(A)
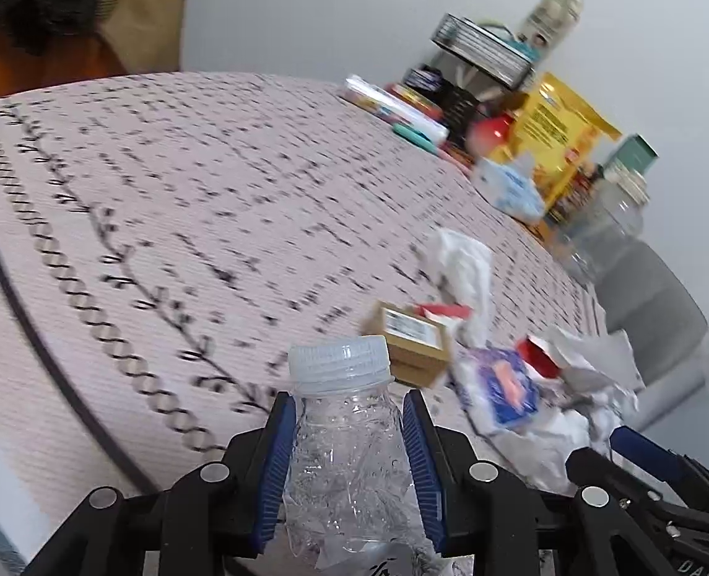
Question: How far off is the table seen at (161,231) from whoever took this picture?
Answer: About 203 millimetres

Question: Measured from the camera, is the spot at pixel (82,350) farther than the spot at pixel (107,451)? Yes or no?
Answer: Yes

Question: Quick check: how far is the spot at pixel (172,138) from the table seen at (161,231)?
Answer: About 121 millimetres

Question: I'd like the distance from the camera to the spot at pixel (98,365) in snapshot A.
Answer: About 133 millimetres

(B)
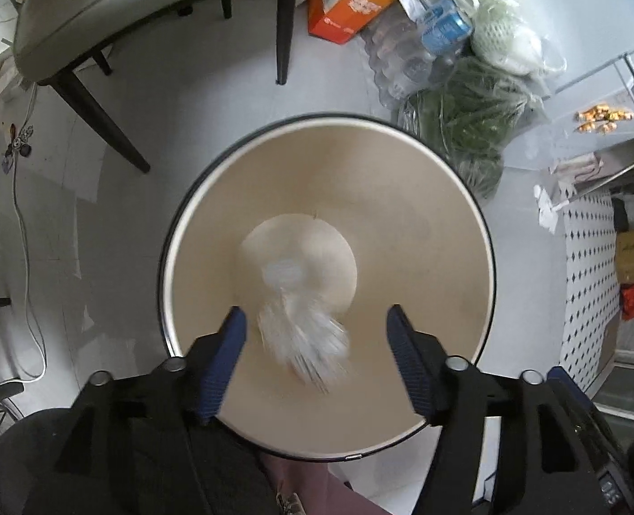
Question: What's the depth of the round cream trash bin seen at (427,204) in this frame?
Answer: About 220 millimetres

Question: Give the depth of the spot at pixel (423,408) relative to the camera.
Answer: About 70 millimetres

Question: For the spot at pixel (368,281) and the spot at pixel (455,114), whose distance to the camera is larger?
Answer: The spot at pixel (455,114)

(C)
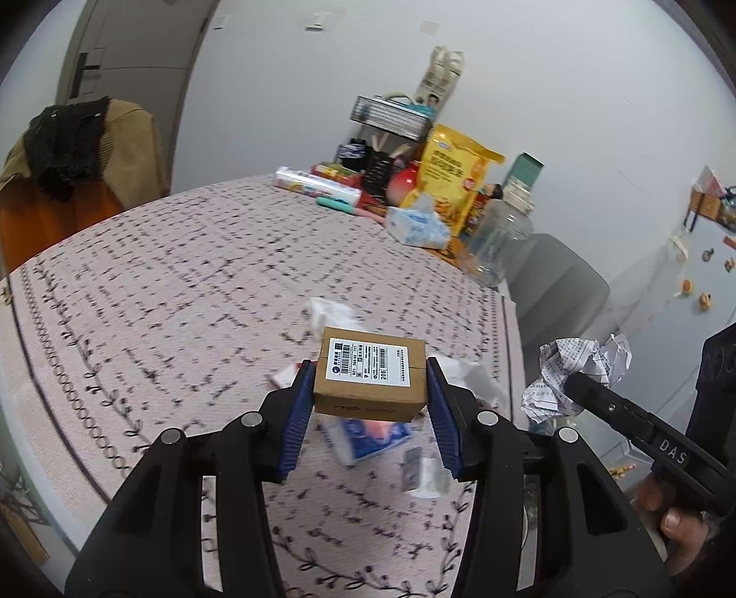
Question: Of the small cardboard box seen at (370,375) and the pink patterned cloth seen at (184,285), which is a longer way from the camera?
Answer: The pink patterned cloth

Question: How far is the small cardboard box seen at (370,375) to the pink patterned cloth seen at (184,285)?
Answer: About 269 millimetres

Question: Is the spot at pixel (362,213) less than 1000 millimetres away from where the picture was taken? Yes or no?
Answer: Yes

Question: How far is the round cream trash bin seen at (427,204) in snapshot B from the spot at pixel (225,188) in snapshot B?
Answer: About 163 millimetres

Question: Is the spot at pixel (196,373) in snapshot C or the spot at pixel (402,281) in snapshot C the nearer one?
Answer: The spot at pixel (196,373) in snapshot C

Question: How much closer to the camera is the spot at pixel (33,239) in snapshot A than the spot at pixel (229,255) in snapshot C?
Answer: 196 millimetres

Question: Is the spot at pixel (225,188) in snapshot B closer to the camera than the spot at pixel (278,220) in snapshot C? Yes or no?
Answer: Yes

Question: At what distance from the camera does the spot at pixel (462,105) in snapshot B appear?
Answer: About 427 millimetres

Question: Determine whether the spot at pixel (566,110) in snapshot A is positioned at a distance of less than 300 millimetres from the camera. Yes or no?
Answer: No

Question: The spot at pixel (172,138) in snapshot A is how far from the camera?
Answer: About 273 millimetres

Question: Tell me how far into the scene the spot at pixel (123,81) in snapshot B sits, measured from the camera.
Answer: About 468 millimetres

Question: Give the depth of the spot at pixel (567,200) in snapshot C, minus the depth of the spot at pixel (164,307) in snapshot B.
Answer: 668 millimetres

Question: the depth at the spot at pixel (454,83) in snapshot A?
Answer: About 860 millimetres

